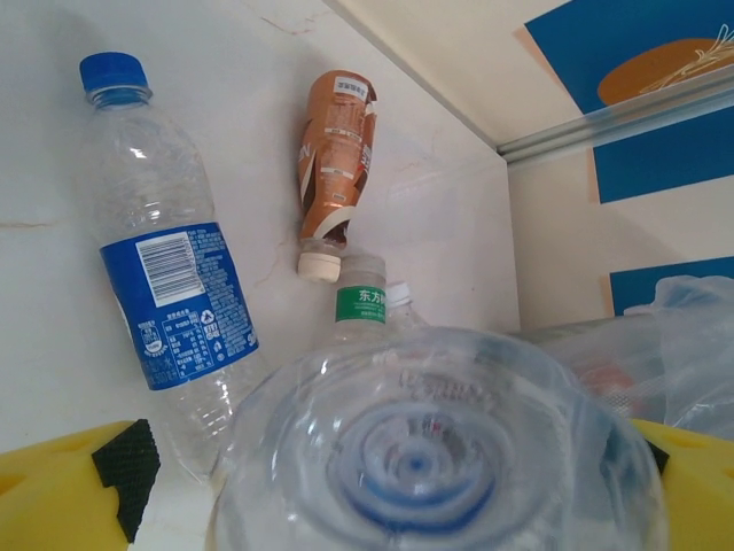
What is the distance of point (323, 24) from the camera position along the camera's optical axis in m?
0.429

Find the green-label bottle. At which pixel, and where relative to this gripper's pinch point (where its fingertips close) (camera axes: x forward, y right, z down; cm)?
(361, 301), offset (25.4, -0.6, -1.5)

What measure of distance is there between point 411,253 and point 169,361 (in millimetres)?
311

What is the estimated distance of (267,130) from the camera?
35.4 cm

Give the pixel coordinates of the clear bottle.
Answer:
(436,449)

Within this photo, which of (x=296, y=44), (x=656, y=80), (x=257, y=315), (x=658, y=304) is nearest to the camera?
(x=257, y=315)

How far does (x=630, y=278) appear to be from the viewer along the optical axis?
2.162 ft

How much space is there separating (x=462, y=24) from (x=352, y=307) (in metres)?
0.371

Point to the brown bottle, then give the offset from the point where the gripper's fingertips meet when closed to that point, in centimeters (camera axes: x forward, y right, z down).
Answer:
(338, 161), offset (24.7, -2.3, -12.1)

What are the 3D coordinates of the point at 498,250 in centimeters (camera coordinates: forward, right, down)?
(67.9, 19.7, -3.6)

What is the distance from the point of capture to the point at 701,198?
0.619 meters

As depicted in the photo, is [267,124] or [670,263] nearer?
[267,124]

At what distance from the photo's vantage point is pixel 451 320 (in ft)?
1.754

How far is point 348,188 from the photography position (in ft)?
1.138

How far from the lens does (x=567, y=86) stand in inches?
24.65

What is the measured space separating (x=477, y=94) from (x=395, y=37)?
173 millimetres

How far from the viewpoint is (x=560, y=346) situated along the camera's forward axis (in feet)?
1.728

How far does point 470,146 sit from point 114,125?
523 mm

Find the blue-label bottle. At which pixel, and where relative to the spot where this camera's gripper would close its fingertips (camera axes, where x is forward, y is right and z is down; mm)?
(173, 288), offset (128, -97, -28)

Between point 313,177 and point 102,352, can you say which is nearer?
point 102,352

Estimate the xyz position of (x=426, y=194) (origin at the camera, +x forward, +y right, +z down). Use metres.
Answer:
(0.533, 0.069, -0.095)
